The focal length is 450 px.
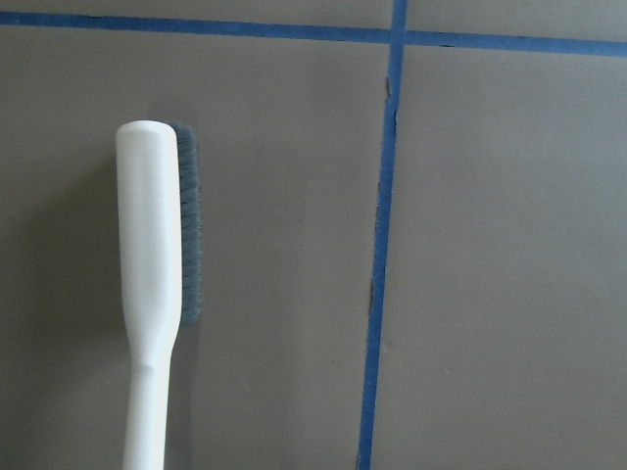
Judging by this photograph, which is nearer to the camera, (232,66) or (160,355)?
(160,355)

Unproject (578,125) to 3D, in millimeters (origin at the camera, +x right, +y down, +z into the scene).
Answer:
(190, -78, 326)

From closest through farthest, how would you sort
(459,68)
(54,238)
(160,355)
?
1. (160,355)
2. (459,68)
3. (54,238)

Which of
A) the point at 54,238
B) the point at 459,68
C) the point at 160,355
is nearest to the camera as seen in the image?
the point at 160,355

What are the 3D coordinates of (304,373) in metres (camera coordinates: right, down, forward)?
(-0.008, 0.108, 0.348)

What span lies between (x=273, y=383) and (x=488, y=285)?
0.178m

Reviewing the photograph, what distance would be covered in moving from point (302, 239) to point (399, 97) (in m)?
0.126

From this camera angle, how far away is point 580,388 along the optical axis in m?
0.337

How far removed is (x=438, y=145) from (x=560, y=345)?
0.571 feet

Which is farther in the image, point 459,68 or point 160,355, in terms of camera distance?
point 459,68

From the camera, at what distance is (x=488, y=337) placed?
1.110 ft

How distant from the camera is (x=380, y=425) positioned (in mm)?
347

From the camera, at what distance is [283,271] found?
34.4 centimetres

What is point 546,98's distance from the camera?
326mm

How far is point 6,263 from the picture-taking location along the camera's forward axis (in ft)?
1.170

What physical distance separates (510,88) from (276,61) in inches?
6.74

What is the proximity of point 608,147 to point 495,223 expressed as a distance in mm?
97

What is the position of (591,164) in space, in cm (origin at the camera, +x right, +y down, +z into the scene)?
(20.0, -5.0, 32.7)

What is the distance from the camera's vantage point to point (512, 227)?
1.091 feet

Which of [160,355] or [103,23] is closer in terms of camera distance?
[160,355]

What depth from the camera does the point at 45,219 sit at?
1.156 feet

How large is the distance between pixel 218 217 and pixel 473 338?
212 mm

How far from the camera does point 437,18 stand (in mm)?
326
